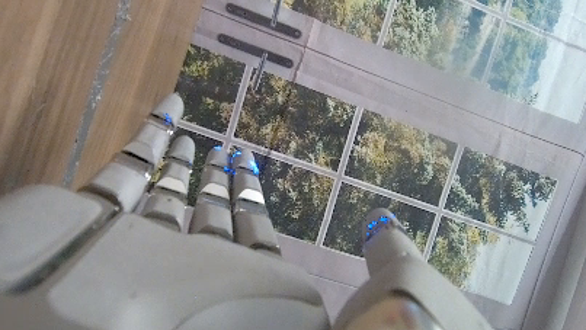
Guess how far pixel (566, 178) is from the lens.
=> 0.632 m.
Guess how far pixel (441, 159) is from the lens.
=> 0.591 m.
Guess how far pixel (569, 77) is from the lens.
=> 0.611 m.
